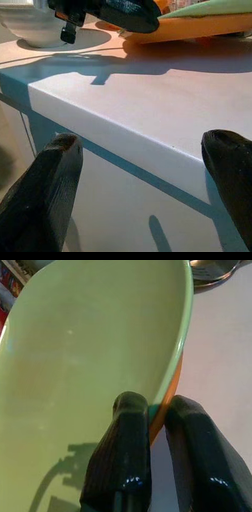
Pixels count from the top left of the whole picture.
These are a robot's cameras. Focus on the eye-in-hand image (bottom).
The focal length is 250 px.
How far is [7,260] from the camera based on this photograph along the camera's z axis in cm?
33.3

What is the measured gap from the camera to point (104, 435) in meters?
0.075

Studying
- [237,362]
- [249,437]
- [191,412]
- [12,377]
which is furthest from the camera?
[12,377]

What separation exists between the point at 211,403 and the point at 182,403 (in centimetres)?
8.2

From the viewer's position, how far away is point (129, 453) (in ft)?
0.207

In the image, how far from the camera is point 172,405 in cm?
8.7

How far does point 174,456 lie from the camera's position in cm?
8.4

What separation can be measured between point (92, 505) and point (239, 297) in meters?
0.195

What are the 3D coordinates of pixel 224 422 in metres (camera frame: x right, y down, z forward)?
(0.060, 0.022, 0.148)

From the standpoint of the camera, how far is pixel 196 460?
0.205ft

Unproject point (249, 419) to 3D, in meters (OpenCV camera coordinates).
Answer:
(0.073, 0.020, 0.142)

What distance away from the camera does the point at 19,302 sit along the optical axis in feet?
0.818

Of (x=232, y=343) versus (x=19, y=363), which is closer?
(x=232, y=343)

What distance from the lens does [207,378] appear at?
0.168m

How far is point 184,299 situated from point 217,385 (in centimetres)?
8.2

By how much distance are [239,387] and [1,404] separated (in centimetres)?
19.8

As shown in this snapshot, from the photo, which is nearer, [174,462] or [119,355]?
[174,462]
